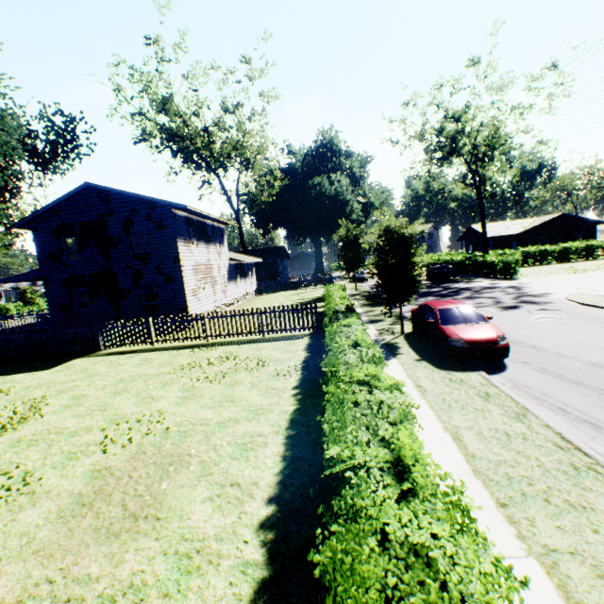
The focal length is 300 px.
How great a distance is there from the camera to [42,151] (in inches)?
1042

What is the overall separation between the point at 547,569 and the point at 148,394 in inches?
402

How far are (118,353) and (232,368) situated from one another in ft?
27.7

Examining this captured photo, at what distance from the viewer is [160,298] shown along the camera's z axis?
813 inches

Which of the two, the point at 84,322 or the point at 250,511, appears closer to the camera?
the point at 250,511

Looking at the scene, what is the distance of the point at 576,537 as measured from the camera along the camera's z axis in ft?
12.1

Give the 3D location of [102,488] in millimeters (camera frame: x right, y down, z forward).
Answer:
(-3744, 3496, 5664)

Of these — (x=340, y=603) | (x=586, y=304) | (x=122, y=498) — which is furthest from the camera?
(x=586, y=304)

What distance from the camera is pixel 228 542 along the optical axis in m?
4.26

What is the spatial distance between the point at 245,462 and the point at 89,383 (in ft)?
30.2

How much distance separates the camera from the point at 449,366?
30.5 ft

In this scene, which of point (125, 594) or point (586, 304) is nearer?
point (125, 594)

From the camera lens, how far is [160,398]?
9531mm

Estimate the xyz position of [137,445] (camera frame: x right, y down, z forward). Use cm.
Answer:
(-381, 333, 698)

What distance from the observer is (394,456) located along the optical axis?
306 cm

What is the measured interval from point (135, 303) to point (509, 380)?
21.4 meters

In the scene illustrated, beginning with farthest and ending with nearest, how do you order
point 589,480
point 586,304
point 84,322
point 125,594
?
point 84,322
point 586,304
point 589,480
point 125,594

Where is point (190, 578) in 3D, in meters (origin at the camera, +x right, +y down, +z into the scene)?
(-1.41, 3.49, 3.82)

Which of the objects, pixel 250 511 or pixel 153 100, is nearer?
pixel 250 511

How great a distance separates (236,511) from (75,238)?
22595mm

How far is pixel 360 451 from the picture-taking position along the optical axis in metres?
3.30

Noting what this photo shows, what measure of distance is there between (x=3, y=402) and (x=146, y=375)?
4.66 meters

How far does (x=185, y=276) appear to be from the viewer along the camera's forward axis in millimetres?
20562
